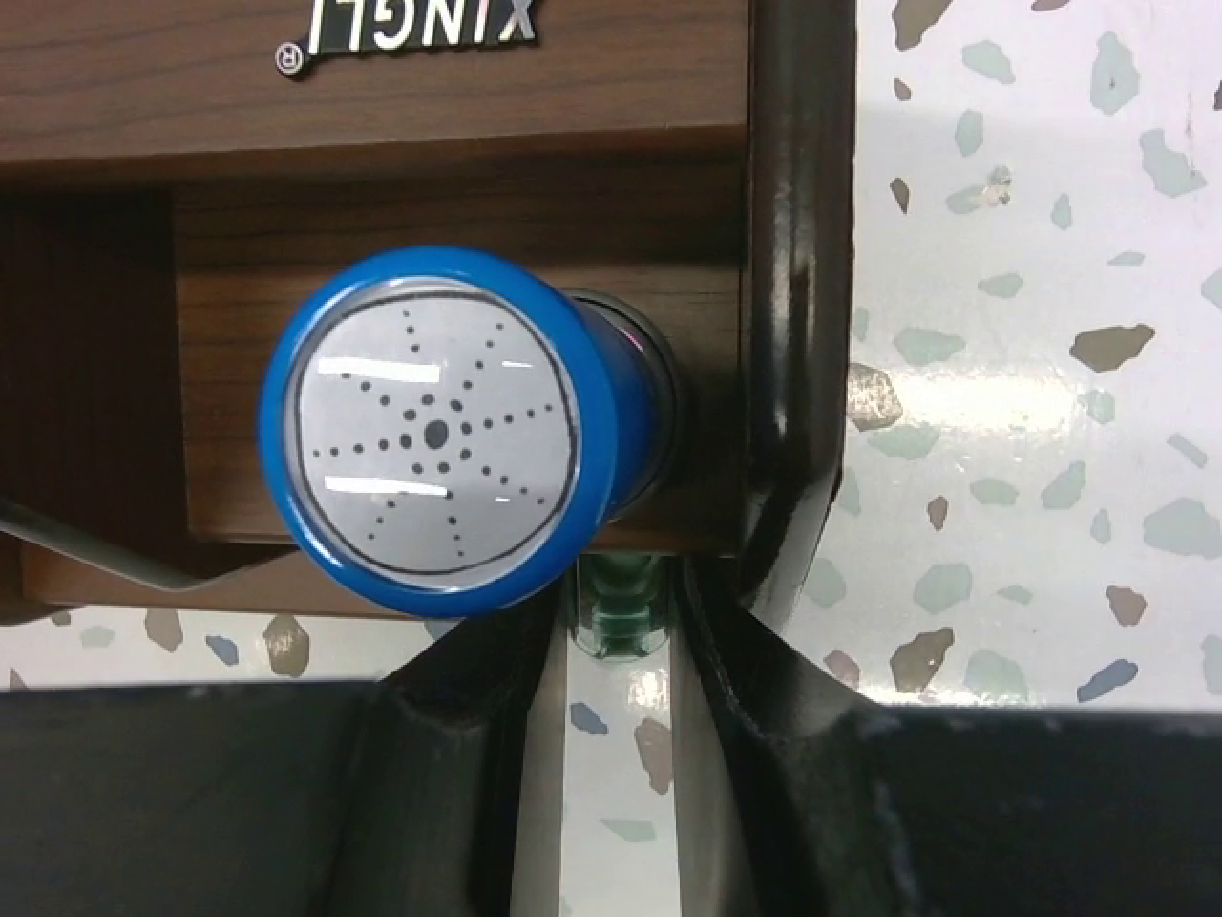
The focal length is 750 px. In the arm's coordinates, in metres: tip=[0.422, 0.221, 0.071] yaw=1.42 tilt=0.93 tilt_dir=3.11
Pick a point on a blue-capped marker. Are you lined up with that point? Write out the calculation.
Blue-capped marker: pixel (436, 430)
Spot straight below the gripper: (618, 560)
Gap right in the picture ≈ 0.003 m
Gap up in the picture ≈ 0.017 m
Picture right, in the arm's axes = (cos(yaw), sin(yaw)) = (cos(1.42), sin(1.42)) = (0.150, 0.989)
Picture up, in the arm's axes = (-sin(yaw), cos(yaw)) = (-0.989, 0.150)
Move = gap right × picture right + gap up × picture up = 0.003 × (0.150, 0.989) + 0.017 × (-0.989, 0.150) = (-0.016, 0.006) m
New position = tip + move = (0.422, 0.221) + (-0.016, 0.006) = (0.406, 0.227) m
Length of the move = √((-0.016)² + 0.006²) = 0.017 m
Lined up (within 0.02 m)? 0.017 < 0.02, so yes
